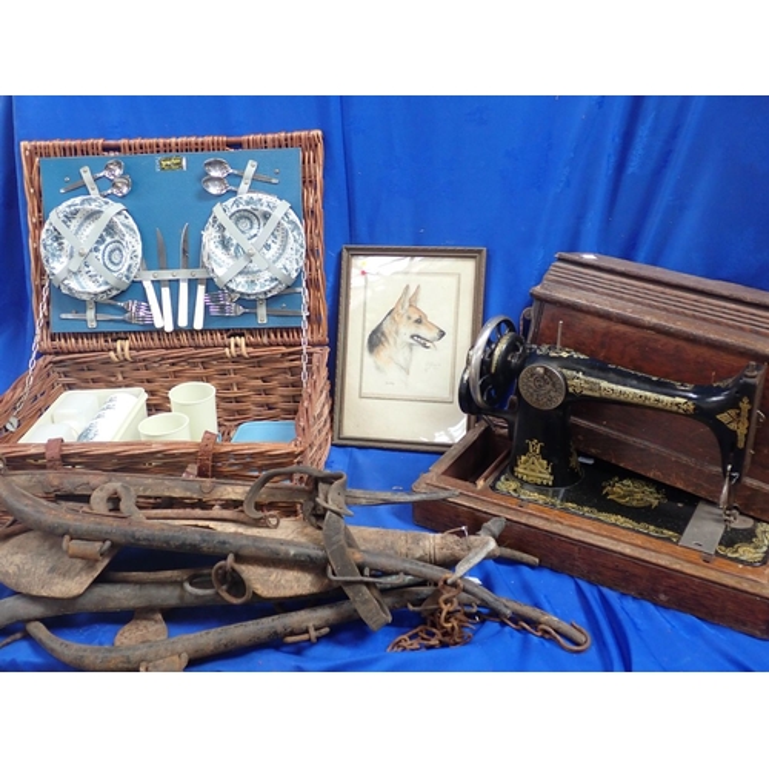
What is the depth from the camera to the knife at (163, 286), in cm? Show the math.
Edge pixels: (158, 229), (169, 332)
Real size across the line of sight ≈ 31.8 cm
Size in pixels = √((169 − 158)² + (332 − 229)²) = 104 px
Focal length ≈ 710 px
Depth = focal length × real size / size in pixels = 710 × 31.8 / 104 = 217.1 cm
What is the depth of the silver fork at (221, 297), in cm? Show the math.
Edge pixels: (205, 296), (238, 296)
Real size across the line of sight ≈ 10.3 cm
Size in pixels = 238 − 205 = 33 px
Depth = focal length × real size / size in pixels = 710 × 10.3 / 33 = 221.6 cm
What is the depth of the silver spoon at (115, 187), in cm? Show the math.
Edge pixels: (102, 190), (130, 190)
Real size across the line of sight ≈ 8.3 cm
Size in pixels = 130 − 102 = 28 px
Depth = focal length × real size / size in pixels = 710 × 8.3 / 28 = 210.5 cm
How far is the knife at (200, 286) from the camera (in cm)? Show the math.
Edge pixels: (202, 241), (194, 329)
Real size across the line of sight ≈ 26.7 cm
Size in pixels = √((202 − 194)² + (329 − 241)²) = 88 px
Depth = focal length × real size / size in pixels = 710 × 26.7 / 88 = 215.4 cm
